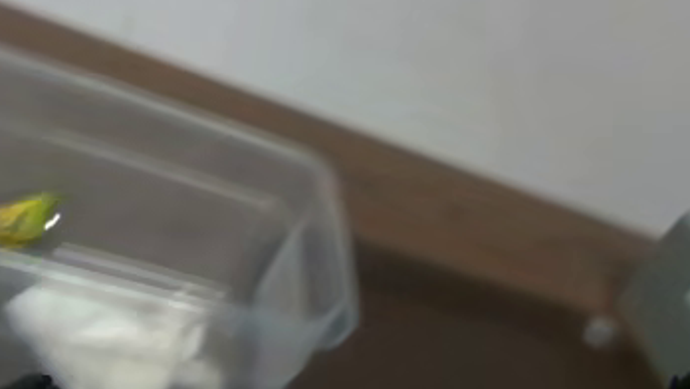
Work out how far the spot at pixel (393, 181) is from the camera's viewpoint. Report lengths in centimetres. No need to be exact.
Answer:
Close to 58 cm.
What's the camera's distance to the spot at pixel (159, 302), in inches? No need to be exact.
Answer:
The spot at pixel (159, 302) sits about 11 in away.
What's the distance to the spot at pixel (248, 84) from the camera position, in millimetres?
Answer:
Depth: 613 mm.
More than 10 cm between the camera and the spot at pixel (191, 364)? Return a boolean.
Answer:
true
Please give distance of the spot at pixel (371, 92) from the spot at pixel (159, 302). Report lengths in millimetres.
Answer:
Straight line: 394 mm.
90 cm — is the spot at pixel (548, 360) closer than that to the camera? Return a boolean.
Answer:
true
